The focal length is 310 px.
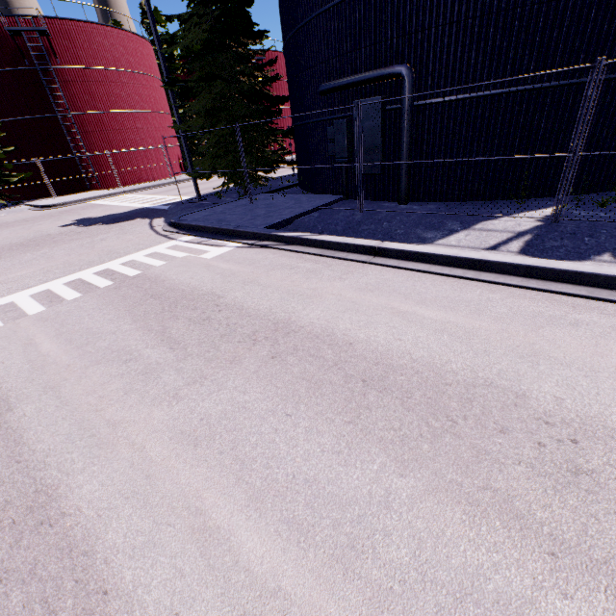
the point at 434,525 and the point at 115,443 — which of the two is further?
the point at 115,443

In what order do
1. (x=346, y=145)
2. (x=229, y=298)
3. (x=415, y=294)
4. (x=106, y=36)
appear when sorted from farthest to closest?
(x=106, y=36)
(x=346, y=145)
(x=229, y=298)
(x=415, y=294)

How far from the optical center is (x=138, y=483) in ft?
9.23

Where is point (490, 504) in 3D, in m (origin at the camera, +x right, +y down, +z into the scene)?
(1.39, 1.51, 2.36)

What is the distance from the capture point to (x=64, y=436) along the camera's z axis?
3.39 m

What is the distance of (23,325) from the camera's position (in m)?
5.90

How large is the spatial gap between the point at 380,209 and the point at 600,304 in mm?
7123

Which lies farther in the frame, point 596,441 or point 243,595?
point 596,441

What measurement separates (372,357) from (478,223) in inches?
243

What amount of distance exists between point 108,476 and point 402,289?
487 centimetres

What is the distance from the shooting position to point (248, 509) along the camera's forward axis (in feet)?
8.25

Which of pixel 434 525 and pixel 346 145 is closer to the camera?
pixel 434 525

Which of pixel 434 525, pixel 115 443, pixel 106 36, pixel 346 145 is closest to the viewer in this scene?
pixel 434 525

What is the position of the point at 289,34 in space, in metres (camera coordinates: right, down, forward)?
(-0.77, -11.24, 12.64)

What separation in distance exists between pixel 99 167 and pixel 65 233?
19453 millimetres

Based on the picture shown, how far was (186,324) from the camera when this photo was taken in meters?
5.27

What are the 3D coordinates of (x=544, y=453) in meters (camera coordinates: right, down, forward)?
(2.04, 1.26, 2.66)

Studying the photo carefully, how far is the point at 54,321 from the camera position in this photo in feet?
19.4

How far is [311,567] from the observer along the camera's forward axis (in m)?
2.13

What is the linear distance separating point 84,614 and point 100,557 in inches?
12.9

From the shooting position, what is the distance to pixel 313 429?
10.3 ft

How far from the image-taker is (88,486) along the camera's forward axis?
284 centimetres

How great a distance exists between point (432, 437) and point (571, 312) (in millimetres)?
3210
